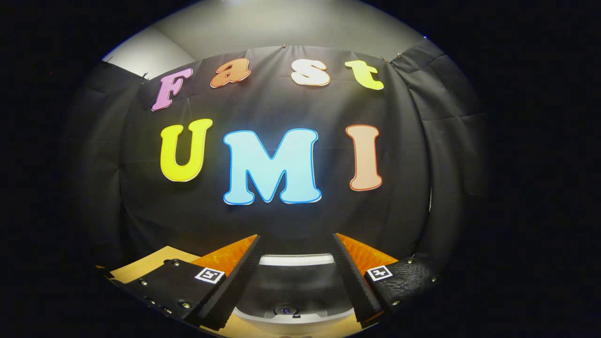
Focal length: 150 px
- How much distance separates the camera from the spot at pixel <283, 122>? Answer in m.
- 0.54 m.
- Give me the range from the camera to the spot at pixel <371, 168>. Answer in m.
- 0.56 m.
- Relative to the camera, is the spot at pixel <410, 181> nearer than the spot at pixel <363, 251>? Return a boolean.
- False
